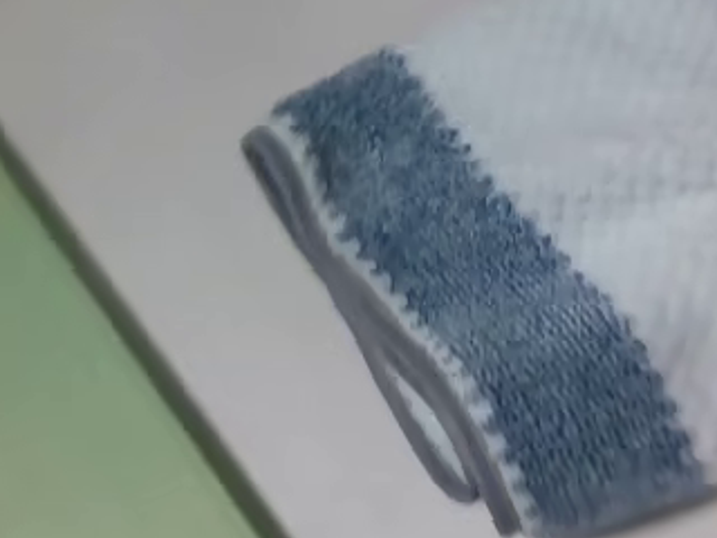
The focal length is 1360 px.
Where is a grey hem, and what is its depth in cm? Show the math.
Pixel: (386, 344)
Edge pixels: (245, 138), (510, 535)
Span in the image = sqrt((510 - 245)^2 + (535 - 138)^2) = 477 px
True span: about 14.6 cm
Depth = focal length * true span / span in the image = 1360 * 14.6 / 477 = 41.6 cm
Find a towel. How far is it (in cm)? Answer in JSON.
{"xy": [594, 216], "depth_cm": 38.8}
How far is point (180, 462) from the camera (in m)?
0.436
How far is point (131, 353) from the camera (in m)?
0.460
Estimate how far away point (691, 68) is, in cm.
38.3
